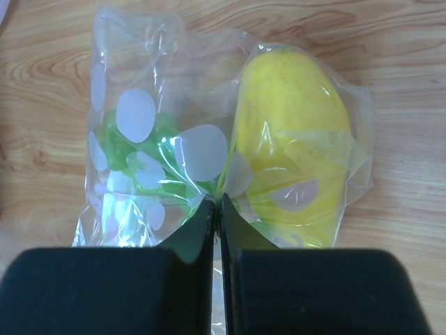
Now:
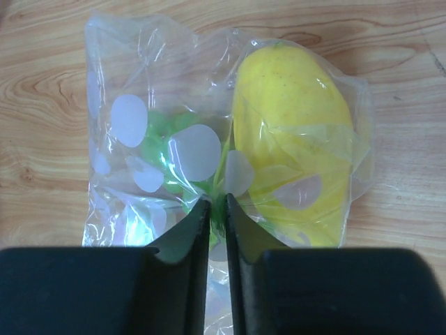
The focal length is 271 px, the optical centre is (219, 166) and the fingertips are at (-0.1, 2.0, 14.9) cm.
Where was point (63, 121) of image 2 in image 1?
[79, 104]
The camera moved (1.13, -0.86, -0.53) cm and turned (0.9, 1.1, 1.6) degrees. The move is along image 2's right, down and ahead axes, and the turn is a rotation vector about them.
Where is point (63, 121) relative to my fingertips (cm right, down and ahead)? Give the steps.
Match in image 1: (79, 104)
Lens distortion: small
Corrected for the turn = (79, 104) rotated by (-0.9, -1.1, -1.6) degrees = (71, 112)
Disparity in y = 112 - 121 = -9 px, too small to triangulate
Depth by eye ≈ 28.0 cm
Right of the camera ≈ -16.3 cm
Down from the camera ≈ -4.7 cm
Offset = (right, down, depth) - fingertips = (-16.3, -4.7, 28.0) - (-0.1, 2.0, 14.9) = (-16.2, -6.7, 13.1) cm
Would closing now pinch that exact spot? no
